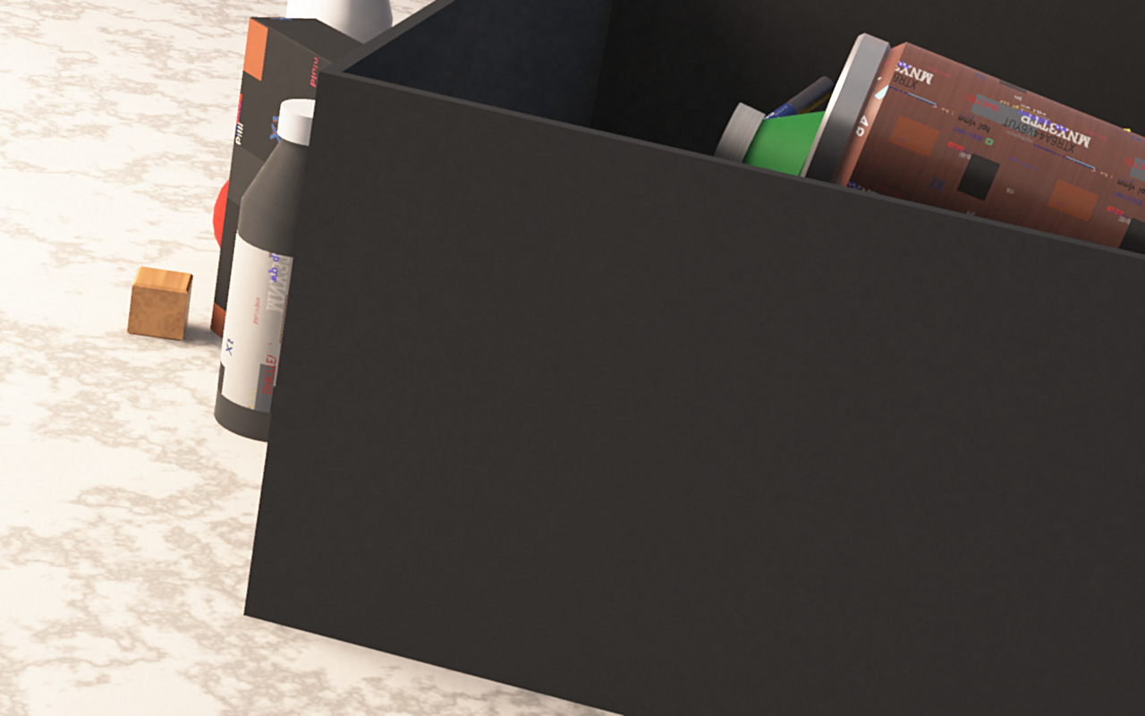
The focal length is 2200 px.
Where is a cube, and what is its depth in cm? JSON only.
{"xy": [159, 303], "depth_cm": 110.5}
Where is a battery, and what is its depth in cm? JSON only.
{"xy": [806, 99], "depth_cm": 110.4}
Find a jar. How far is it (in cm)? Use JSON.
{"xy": [978, 148], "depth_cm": 91.3}
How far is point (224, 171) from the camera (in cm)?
139.4
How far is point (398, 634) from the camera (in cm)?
84.9
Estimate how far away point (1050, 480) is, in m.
0.775
